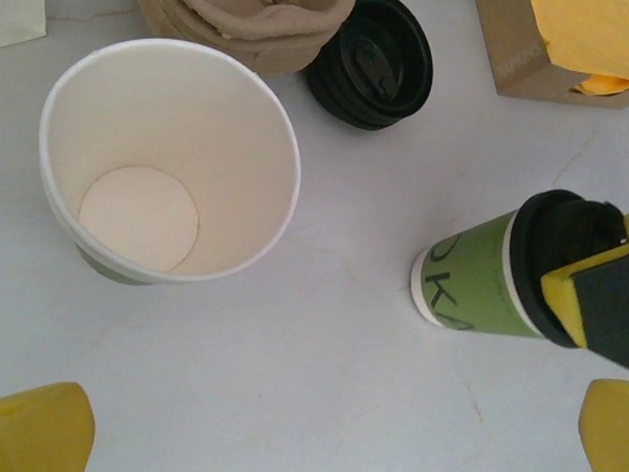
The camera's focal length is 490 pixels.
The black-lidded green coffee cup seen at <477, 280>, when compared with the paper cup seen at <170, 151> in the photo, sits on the right.
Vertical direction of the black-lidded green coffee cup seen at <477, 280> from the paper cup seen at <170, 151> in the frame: down
